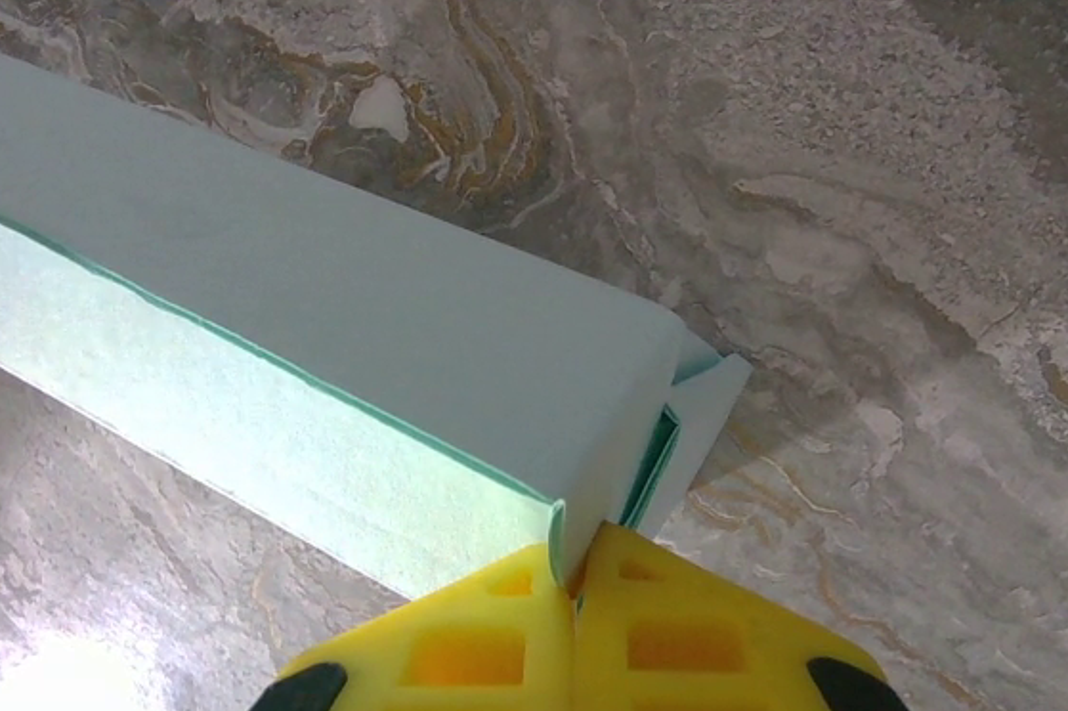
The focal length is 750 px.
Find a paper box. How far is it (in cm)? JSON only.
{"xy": [430, 400], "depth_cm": 8.5}
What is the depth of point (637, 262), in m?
0.202
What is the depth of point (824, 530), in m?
0.188
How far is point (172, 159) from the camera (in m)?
0.118
